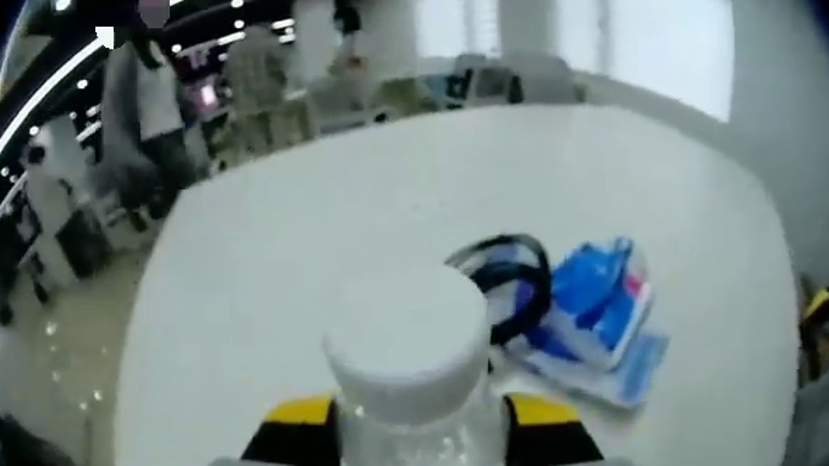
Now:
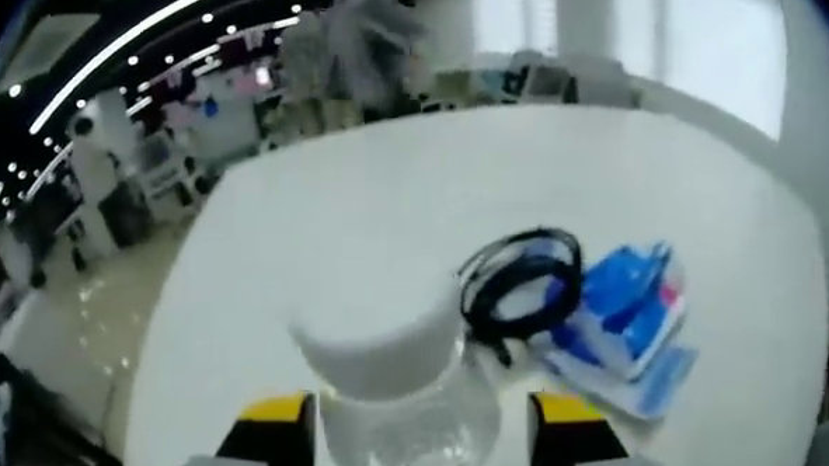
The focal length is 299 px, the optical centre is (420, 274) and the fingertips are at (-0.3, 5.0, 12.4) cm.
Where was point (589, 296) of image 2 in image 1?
[558, 296]
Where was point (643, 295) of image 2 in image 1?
[611, 289]
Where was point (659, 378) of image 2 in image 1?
[636, 365]
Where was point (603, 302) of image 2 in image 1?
[573, 300]
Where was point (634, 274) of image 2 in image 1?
[601, 270]
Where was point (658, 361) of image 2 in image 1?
[632, 349]
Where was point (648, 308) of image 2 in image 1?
[616, 300]
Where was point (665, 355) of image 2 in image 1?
[638, 343]
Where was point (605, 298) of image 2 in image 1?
[574, 296]
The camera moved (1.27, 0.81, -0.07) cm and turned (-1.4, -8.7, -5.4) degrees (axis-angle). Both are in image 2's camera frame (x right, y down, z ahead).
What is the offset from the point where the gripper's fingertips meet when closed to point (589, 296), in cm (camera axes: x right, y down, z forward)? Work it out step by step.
Match in image 1: (558, 296)
Lens distortion: too large to triangulate
Depth by eye: about 20.8 cm
Right of the camera: about 13.4 cm
Down from the camera: about 1.8 cm
Offset = (right, down, depth) - fingertips = (13.4, 1.8, 20.8) - (-0.3, 5.0, 12.4) = (13.7, -3.2, 8.4) cm
Is that point where the fingertips would close? no
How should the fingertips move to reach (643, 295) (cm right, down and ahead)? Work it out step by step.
Match in image 1: (611, 289)
Lens distortion: too large to triangulate
Depth by eye: about 20.1 cm
Right of the camera: about 18.9 cm
Down from the camera: about 1.8 cm
Offset = (right, down, depth) - fingertips = (18.9, 1.8, 20.1) - (-0.3, 5.0, 12.4) = (19.2, -3.2, 7.7) cm
Is that point where the fingertips would close? no
